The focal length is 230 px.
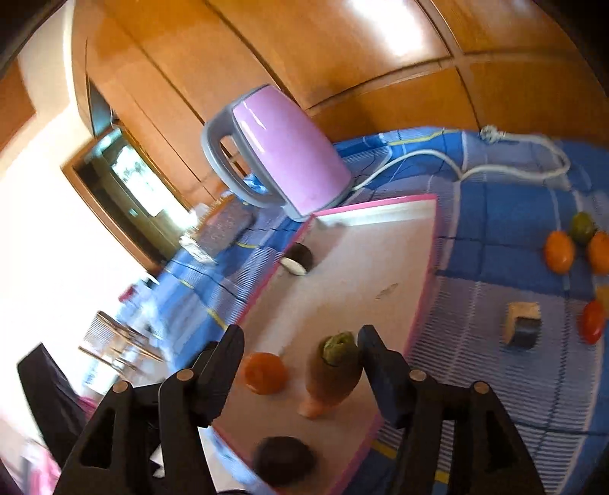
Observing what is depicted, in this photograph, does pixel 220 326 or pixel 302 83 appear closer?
pixel 220 326

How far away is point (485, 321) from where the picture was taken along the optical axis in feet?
0.44

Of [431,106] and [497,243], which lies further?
[431,106]

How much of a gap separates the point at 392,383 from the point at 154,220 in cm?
449.1

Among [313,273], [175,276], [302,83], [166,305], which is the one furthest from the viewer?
[175,276]

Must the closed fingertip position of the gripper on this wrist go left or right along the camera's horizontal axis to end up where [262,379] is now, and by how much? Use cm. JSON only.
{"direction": "left", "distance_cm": 3.4}

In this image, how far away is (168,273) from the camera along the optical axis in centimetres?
83.5

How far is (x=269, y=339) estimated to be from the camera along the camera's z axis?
0.25 meters

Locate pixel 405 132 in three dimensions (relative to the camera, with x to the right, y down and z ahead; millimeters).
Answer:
(207, -260, 369)

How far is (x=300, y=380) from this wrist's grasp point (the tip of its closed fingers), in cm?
9.1

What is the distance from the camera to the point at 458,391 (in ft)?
0.20

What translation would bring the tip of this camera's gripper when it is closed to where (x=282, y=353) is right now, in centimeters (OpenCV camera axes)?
(-1.9, 5.4, 9.8)

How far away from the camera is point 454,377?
0.12 metres

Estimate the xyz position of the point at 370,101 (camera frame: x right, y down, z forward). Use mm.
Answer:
(142, -332, 372)

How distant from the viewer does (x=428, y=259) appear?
6.57 inches

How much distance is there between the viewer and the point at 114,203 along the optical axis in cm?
299.6

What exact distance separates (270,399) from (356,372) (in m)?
0.13

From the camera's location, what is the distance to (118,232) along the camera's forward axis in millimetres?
1976

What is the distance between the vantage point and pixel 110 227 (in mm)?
1905

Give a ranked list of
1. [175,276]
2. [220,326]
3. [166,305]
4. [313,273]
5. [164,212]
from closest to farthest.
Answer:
1. [313,273]
2. [220,326]
3. [166,305]
4. [175,276]
5. [164,212]

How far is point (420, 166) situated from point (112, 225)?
2755mm

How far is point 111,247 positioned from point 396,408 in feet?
9.31

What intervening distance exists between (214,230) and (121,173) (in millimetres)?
3997

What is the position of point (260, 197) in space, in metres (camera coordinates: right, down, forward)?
(-0.062, -0.108, 0.360)

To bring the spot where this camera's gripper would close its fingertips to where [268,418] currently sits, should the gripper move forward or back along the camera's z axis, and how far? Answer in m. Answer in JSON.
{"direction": "forward", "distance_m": 0.047}

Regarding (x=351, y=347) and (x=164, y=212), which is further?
(x=164, y=212)

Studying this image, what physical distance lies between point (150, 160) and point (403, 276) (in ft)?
5.18
